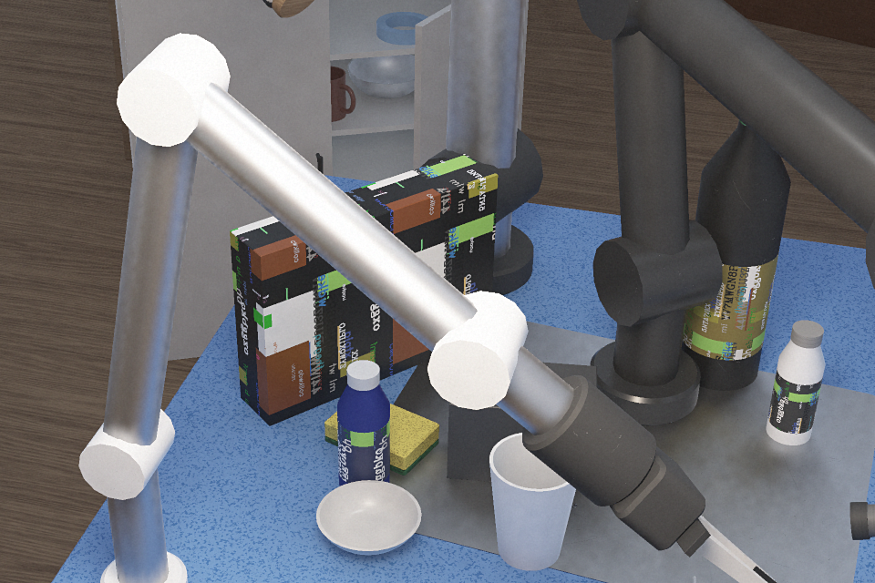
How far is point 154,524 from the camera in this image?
119.5cm

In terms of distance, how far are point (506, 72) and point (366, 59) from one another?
1.54 meters

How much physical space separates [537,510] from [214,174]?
1.73 meters

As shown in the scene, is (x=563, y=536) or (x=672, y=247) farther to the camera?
(x=672, y=247)

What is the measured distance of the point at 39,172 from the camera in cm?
374.1

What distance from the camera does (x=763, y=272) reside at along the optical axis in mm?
1464

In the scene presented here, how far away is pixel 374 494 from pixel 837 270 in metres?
0.70

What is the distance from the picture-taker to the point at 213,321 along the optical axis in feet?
9.95

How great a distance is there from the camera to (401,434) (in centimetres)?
142.4

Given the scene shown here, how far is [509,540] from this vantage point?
129.0 centimetres

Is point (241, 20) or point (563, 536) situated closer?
point (563, 536)

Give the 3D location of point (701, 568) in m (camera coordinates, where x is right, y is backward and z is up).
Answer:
(0.238, -1.312, -0.251)

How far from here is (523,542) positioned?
4.206 ft

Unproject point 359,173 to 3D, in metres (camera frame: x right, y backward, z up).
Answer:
(-0.165, -3.067, 0.249)

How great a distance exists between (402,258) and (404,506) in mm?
449

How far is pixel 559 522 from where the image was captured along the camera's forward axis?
1275 mm

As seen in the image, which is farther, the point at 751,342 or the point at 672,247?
the point at 751,342
